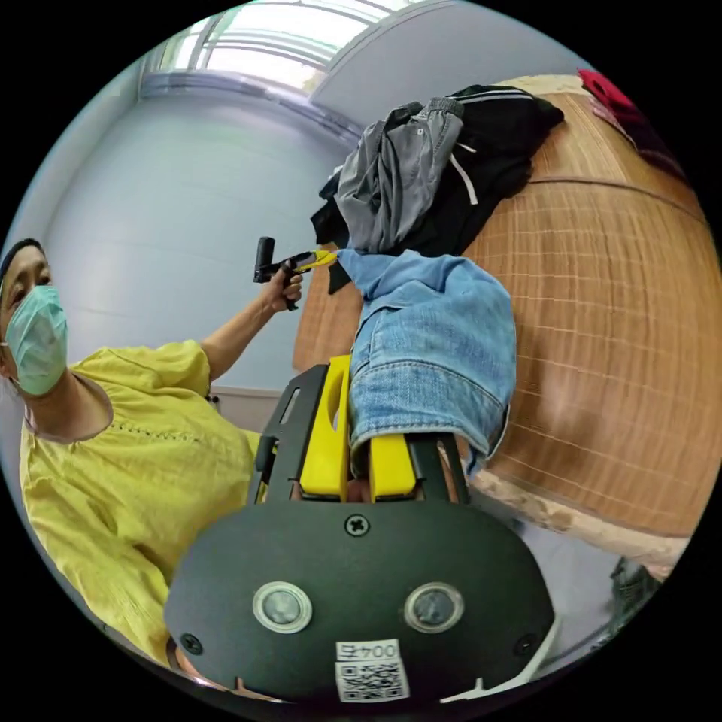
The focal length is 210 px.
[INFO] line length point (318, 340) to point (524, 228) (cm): 84
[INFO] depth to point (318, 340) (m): 0.92
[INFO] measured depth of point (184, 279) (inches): 42
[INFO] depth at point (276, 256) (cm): 140
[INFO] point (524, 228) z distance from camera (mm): 306
